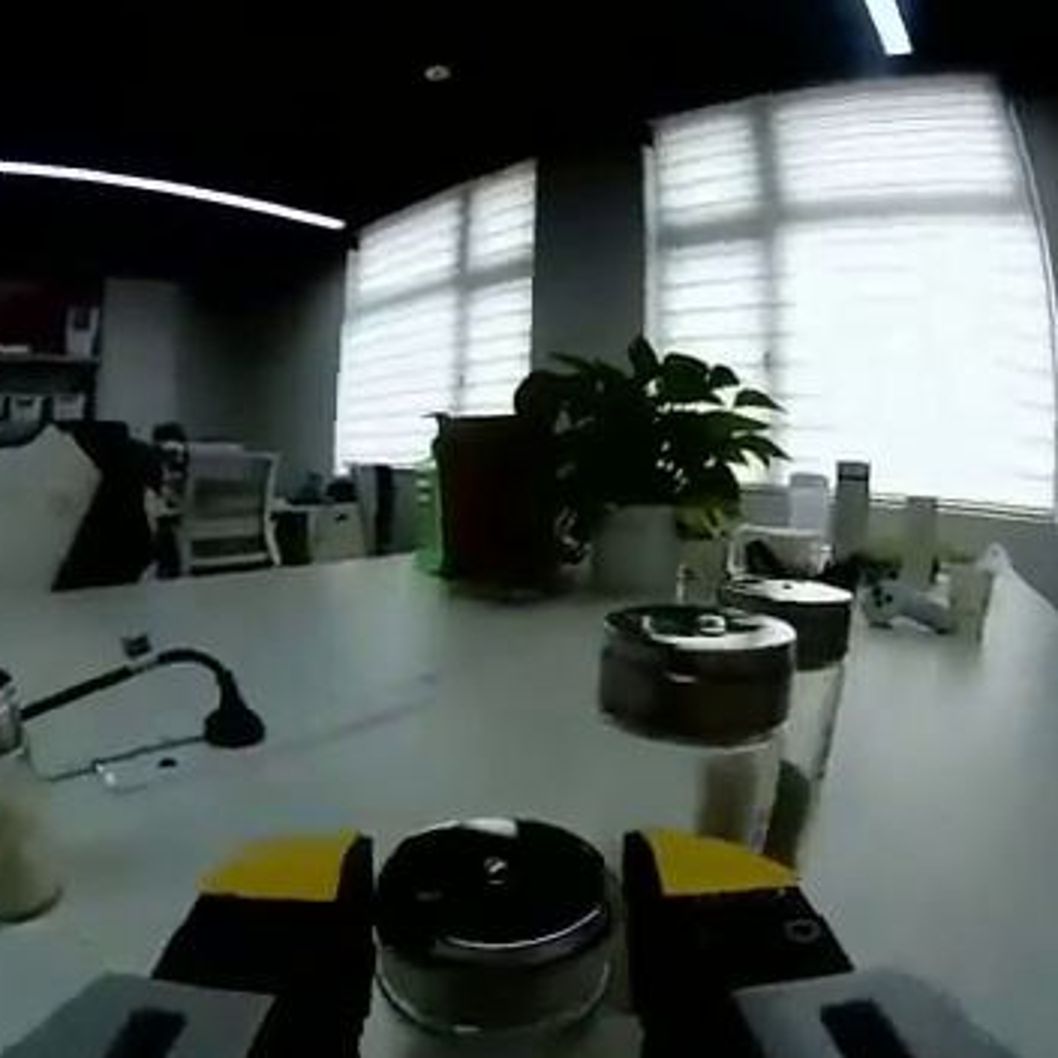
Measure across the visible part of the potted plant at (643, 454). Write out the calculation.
Real span: about 34.0 cm
Edge pixels: (548, 367), (724, 527)
Span in the image = sqrt((724 - 548)^2 + (527 - 367)^2) = 238 px
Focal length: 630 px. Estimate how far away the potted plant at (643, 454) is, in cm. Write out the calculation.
Distance from the camera = focal length * real span / span in the image = 630 * 34.0 / 238 = 90.0 cm
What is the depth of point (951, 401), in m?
1.826
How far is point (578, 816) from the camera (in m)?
0.289
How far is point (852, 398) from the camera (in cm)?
209.3
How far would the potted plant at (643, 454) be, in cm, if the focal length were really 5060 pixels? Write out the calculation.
Distance from the camera = focal length * real span / span in the image = 5060 * 34.0 / 238 = 722.9 cm
